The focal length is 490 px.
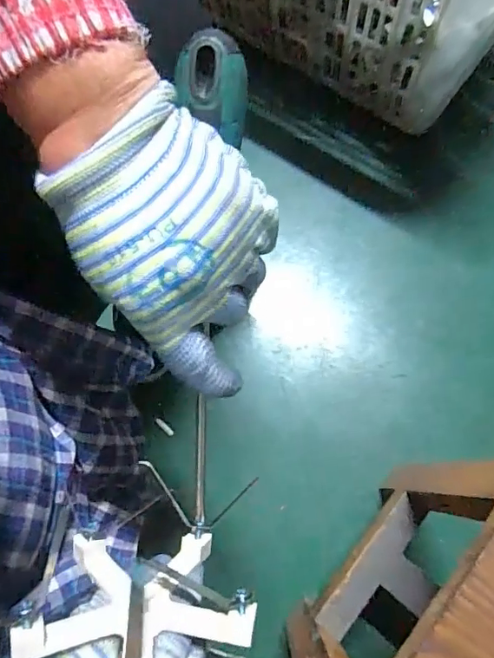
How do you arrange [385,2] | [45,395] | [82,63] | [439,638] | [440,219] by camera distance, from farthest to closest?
[440,219]
[385,2]
[45,395]
[439,638]
[82,63]

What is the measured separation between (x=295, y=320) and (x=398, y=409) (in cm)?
20.1

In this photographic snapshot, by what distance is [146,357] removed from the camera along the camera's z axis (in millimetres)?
511

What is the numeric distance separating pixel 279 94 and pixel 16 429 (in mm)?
772

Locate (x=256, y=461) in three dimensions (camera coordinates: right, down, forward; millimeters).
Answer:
(14, 186, 678)

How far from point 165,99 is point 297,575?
0.583 m

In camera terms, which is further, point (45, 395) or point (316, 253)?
point (316, 253)

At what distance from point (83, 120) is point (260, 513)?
565 mm

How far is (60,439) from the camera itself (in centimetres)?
39.3

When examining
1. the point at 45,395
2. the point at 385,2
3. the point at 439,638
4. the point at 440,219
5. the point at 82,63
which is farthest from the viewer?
the point at 440,219

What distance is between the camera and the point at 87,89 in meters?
0.201

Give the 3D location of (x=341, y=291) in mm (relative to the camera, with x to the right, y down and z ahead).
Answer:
(148, -58, 752)

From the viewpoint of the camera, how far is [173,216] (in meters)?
0.209

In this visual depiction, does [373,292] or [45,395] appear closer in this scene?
[45,395]

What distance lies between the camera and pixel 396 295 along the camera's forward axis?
29.65 inches

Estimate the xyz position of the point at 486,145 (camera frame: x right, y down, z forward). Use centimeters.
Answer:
(39.9, -30.6, 79.6)

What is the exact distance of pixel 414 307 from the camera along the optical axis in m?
0.750

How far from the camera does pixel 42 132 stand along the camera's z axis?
0.213m

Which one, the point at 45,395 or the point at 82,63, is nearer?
the point at 82,63

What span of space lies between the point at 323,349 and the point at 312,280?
111 millimetres

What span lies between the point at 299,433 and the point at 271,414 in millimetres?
49

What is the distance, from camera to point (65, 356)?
15.80 inches

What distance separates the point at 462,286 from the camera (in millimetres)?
755
